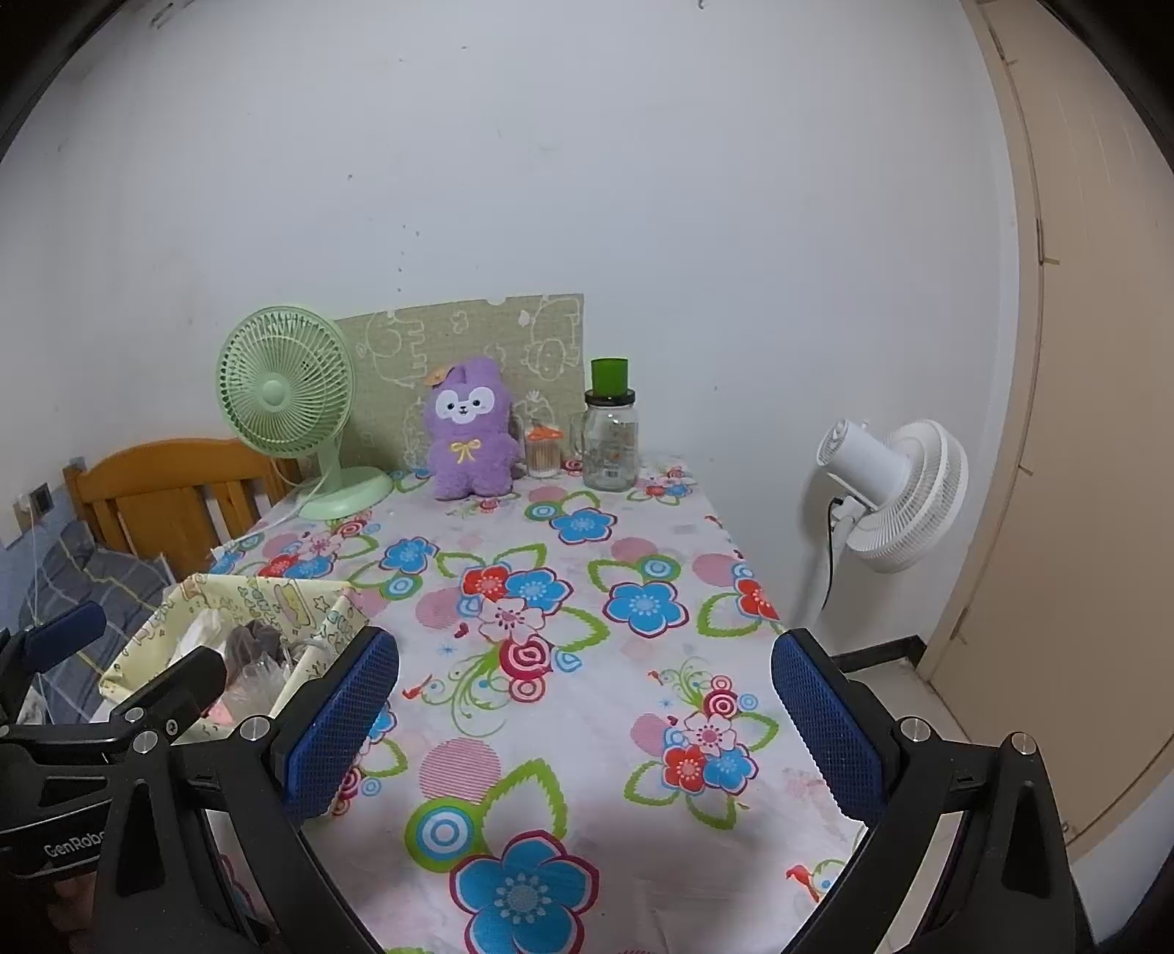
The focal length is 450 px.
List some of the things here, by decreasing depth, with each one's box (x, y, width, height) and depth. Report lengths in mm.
- beige patterned board: [338, 294, 247, 176], 696 mm
- purple plush toy: [423, 357, 99, 143], 638 mm
- glass jar: [581, 390, 57, 102], 633 mm
- white fan: [817, 419, 152, 154], 604 mm
- green plastic cup: [591, 357, 37, 40], 596 mm
- green desk fan: [216, 307, 178, 213], 471 mm
- clear plastic bag: [219, 655, 70, 69], 195 mm

